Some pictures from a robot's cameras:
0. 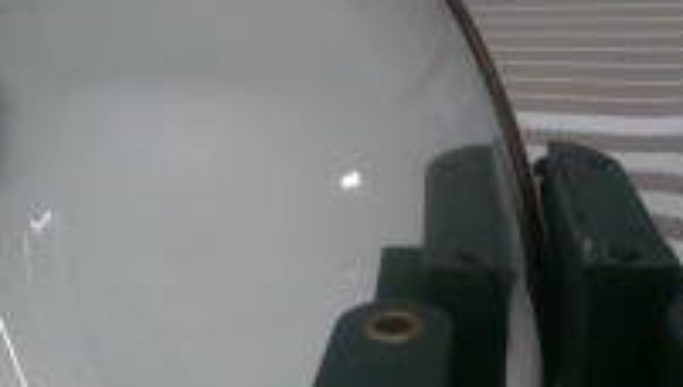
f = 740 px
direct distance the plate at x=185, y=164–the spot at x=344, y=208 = 2 in
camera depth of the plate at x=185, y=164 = 7 in
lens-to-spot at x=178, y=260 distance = 7 in
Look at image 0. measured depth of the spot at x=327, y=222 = 6 in
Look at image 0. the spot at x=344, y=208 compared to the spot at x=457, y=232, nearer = the spot at x=457, y=232
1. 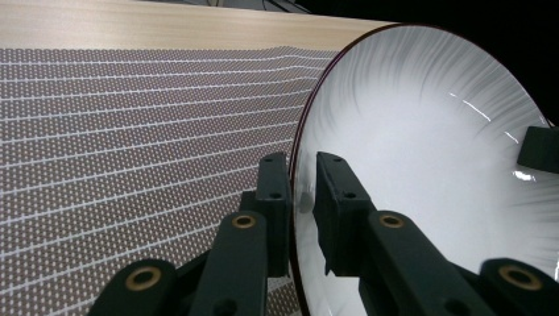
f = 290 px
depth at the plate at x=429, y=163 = 7 in
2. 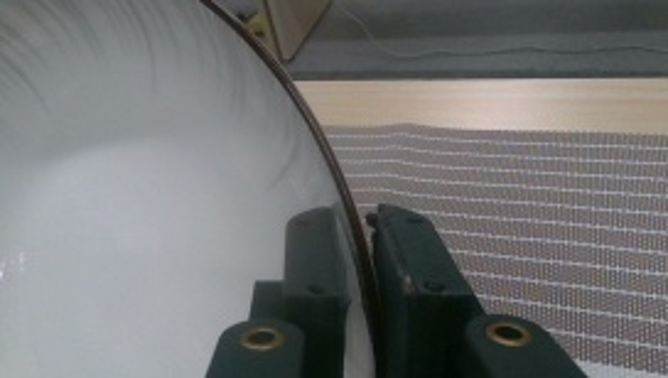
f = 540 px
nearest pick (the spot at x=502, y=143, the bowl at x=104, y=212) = the bowl at x=104, y=212
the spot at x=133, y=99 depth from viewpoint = 6 in
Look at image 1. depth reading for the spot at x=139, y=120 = 6 in
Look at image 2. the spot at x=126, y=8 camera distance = 5 in
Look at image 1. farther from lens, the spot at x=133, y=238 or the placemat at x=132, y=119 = the placemat at x=132, y=119
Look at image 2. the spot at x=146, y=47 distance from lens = 6 in
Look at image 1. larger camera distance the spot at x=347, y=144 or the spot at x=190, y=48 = the spot at x=190, y=48
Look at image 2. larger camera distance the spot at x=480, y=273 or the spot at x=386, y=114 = the spot at x=386, y=114
